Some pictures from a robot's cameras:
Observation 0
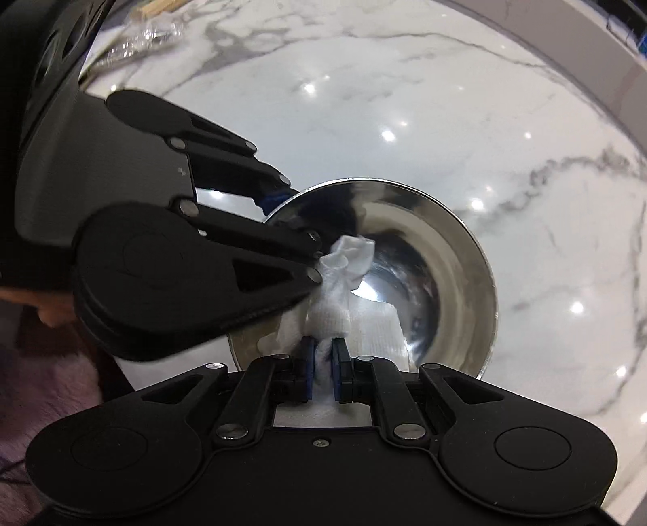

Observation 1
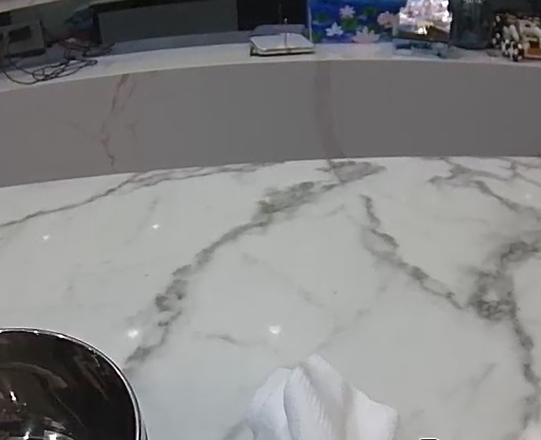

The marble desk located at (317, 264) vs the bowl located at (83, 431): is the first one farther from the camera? yes
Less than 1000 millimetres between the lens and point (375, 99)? no
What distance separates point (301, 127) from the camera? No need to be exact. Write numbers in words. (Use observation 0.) two hundred forty-five millimetres
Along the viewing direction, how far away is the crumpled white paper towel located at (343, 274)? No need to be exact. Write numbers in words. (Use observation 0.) one hundred forty-four millimetres
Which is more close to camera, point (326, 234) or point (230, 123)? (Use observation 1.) point (326, 234)
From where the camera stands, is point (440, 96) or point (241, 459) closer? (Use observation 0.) point (241, 459)
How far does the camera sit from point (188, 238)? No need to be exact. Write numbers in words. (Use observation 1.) four hundred thirty millimetres
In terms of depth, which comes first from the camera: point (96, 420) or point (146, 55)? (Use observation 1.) point (96, 420)
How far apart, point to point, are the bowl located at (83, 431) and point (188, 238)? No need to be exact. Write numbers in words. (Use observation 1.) two hundred twenty-nine millimetres
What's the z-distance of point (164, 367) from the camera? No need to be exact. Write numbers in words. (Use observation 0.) two hundred sixteen millimetres
